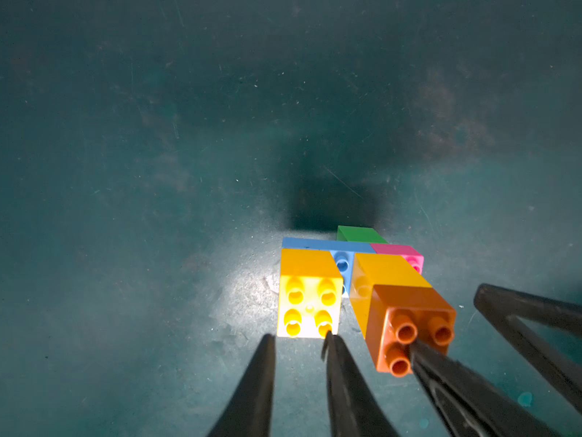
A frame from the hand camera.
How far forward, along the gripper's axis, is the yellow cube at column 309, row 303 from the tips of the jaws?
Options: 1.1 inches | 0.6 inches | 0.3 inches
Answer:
1.1 inches
